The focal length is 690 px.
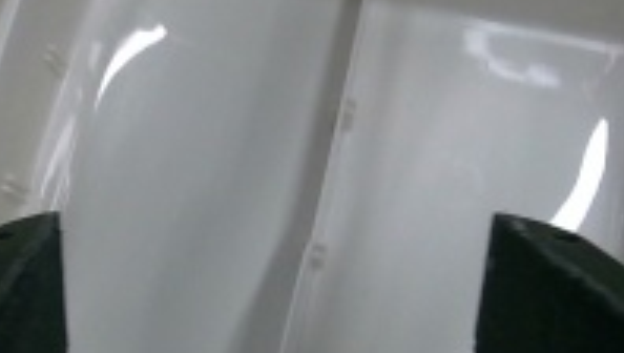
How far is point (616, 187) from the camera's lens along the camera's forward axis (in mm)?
184

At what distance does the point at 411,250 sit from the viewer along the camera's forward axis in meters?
0.178

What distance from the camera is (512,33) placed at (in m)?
0.195

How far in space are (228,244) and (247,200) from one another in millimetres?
13

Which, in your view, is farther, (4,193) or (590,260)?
(4,193)

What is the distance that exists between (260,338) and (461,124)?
3.02 inches

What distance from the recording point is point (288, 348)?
0.169 meters

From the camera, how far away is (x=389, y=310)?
174 millimetres

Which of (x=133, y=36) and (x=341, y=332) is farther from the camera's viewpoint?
(x=133, y=36)

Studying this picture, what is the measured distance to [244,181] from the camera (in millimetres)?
183

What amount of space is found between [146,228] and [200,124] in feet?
0.106

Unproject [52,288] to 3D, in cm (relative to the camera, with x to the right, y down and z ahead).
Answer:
(-3.5, 1.5, 8.8)

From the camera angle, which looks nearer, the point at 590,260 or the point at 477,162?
the point at 590,260

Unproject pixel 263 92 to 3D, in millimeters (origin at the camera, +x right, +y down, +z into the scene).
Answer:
(-14, -23, 190)

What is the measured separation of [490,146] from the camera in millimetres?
186

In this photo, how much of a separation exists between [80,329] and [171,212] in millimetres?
39

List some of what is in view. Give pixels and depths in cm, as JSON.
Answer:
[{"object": "tray", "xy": [335, 228], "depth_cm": 17.9}]

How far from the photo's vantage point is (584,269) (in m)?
0.086
